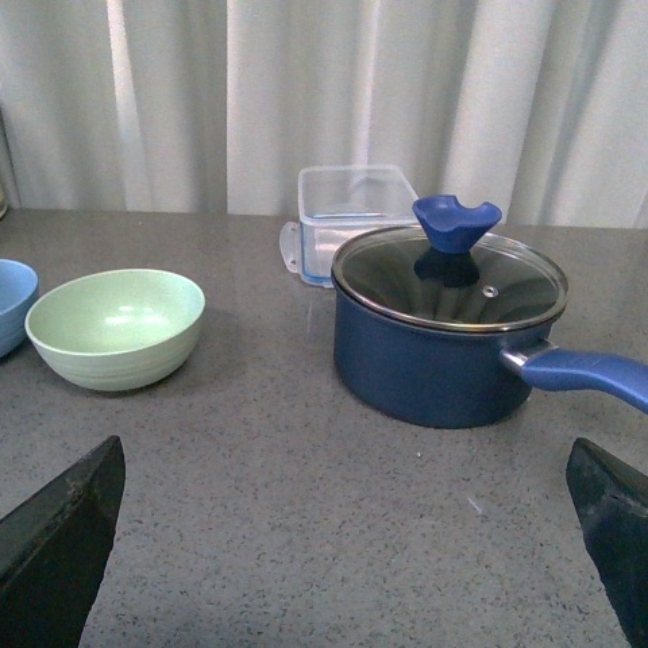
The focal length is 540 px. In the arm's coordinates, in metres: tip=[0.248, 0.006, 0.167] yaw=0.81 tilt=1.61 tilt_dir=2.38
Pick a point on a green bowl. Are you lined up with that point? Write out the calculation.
Green bowl: pixel (112, 331)
Where the gripper would land if lowered vertically: below the image
Gap right in the image: about -0.171 m
Gap up in the image: about 0.336 m
Image right, in the arm's axes = (cos(yaw), sin(yaw)) = (cos(0.81), sin(0.81)) = (0.689, 0.724)
Image up, in the arm's axes = (-sin(yaw), cos(yaw)) = (-0.724, 0.689)
Move = gap right * image right + gap up * image up = -0.171 * (0.689, 0.724) + 0.336 * (-0.724, 0.689) = (-0.361, 0.108) m
Target = tip + move = (0.248, 0.006) + (-0.361, 0.108) = (-0.113, 0.114) m
Length of the move = sqrt((-0.361)^2 + 0.108^2) = 0.377 m
Lined up (within 0.02 m)? 0.377 >= 0.02, so no
